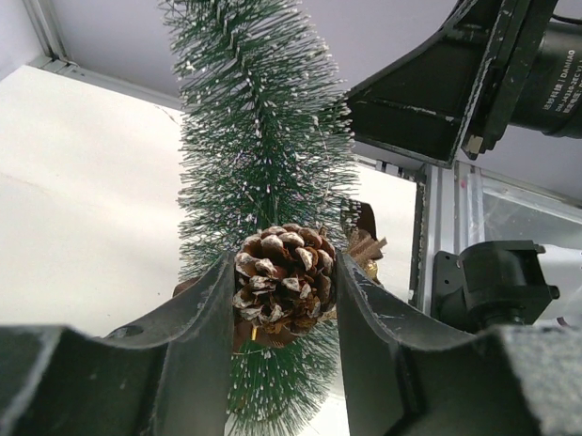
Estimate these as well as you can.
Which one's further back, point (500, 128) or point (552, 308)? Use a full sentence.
Given point (500, 128) and point (552, 308), the farther one from the lens is point (552, 308).
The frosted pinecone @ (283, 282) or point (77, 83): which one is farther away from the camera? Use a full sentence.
Seen from the camera, of the frosted pinecone @ (283, 282) and point (77, 83) the further one is point (77, 83).
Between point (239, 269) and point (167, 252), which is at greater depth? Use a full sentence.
Between point (239, 269) and point (167, 252), the more distant from the lens is point (167, 252).
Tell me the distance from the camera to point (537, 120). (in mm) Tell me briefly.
From the lens, point (537, 120) is about 207 millimeters away.
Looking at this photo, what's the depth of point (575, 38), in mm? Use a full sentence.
Seen from the camera, point (575, 38) lies at a depth of 187 millimeters.
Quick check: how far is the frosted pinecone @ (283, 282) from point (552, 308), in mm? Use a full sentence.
The distance separating the frosted pinecone @ (283, 282) and point (552, 308) is roughly 343 millimeters.
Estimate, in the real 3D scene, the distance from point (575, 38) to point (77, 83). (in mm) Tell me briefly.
Going straight from point (575, 38) to point (77, 83) covers 689 millimeters.
